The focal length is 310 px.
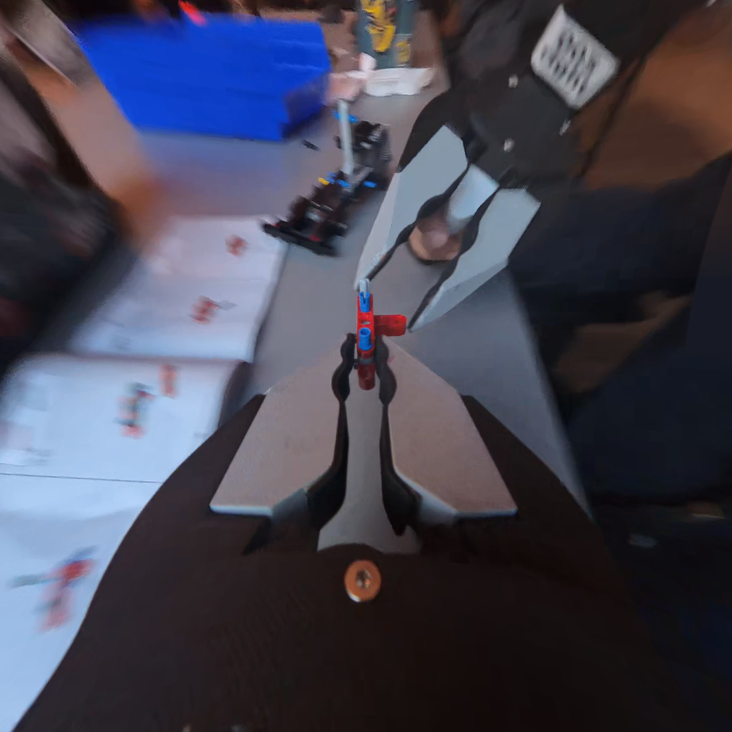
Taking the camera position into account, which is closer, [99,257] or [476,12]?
[99,257]

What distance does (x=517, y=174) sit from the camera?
17.1cm

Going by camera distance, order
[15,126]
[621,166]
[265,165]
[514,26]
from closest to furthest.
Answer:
[15,126], [265,165], [514,26], [621,166]

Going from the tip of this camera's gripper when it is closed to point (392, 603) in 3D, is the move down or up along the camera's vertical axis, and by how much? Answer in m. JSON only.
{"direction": "down", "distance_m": 0.051}

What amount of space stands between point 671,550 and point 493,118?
0.26m

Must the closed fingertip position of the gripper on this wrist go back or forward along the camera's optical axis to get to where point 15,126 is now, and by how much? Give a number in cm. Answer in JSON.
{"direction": "forward", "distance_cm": 6.7}

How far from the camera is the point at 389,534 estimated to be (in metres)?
0.16

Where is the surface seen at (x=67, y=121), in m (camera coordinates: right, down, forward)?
(-0.525, -0.430, 0.539)

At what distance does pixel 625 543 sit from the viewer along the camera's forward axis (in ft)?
0.62

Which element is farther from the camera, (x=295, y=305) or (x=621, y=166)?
(x=621, y=166)

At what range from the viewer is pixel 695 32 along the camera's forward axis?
11.769 ft

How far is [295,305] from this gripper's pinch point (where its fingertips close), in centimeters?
12.9

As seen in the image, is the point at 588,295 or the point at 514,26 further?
the point at 514,26

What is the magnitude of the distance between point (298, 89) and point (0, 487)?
549 millimetres

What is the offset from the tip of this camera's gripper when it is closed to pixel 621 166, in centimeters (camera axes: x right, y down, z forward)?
(172.3, -133.0, 191.7)

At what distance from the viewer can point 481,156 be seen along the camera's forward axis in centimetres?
17.7

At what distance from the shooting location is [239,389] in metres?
0.21

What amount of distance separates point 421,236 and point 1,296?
0.30 meters

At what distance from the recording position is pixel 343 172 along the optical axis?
32.1 centimetres

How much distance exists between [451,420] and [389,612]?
5.0cm

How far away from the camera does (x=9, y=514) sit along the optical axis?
16.2cm

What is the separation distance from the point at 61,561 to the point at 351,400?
166 mm

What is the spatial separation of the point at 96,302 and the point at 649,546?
1.443ft

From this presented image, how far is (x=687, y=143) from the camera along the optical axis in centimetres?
225.7

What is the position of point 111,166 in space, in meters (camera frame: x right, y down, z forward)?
(-0.354, -0.277, 0.427)

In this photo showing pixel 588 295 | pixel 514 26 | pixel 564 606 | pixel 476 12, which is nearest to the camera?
pixel 564 606

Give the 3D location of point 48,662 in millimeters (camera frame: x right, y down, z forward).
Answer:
(-135, 126, 130)
